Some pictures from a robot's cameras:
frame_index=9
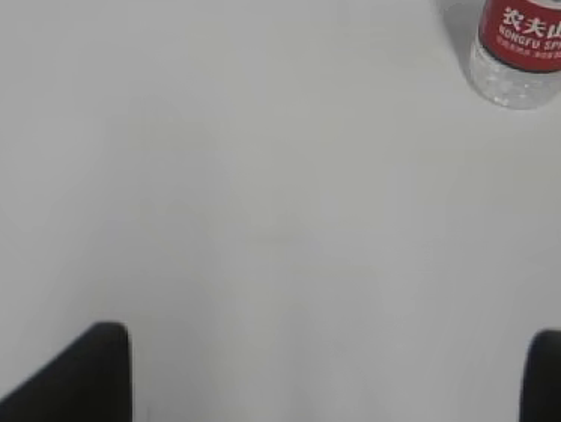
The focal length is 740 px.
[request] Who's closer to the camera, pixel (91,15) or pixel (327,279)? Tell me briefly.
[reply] Pixel (327,279) is closer to the camera.
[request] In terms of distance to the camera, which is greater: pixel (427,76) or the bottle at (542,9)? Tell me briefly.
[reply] pixel (427,76)
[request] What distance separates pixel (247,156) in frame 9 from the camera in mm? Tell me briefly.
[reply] Estimated at 436 mm.
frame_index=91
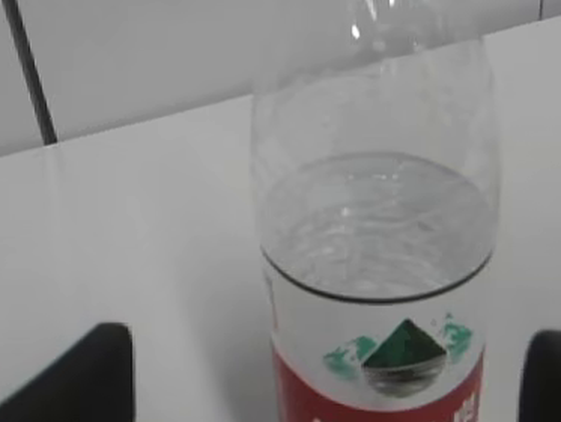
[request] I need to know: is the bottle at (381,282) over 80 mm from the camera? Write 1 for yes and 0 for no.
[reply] 1
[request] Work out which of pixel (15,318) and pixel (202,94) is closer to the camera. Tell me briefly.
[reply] Pixel (15,318) is closest.
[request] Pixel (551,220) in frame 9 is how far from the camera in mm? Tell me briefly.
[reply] Looks like 404 mm.
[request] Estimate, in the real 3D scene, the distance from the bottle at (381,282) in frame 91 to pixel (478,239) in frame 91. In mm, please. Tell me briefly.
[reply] Looks like 26 mm.
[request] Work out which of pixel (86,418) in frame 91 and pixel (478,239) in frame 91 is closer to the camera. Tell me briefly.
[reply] It looks like pixel (86,418) in frame 91 is nearer.
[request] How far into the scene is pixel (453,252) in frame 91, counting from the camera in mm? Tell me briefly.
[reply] It's 168 mm away.
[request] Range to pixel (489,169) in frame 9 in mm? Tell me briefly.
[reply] Pixel (489,169) in frame 9 sits about 427 mm away.
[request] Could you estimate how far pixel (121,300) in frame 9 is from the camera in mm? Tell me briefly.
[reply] It's roughly 379 mm from the lens.
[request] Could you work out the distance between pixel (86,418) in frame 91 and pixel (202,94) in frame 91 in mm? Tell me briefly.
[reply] My estimate is 436 mm.
